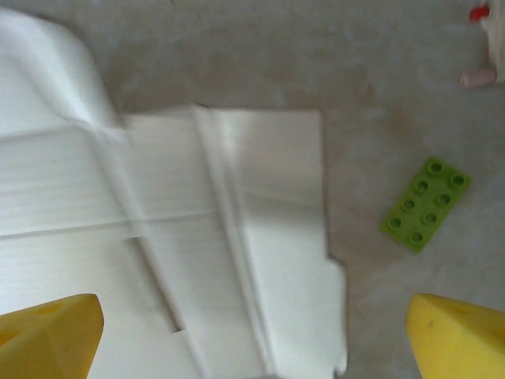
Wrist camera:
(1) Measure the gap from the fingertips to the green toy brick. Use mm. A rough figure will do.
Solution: 178 millimetres
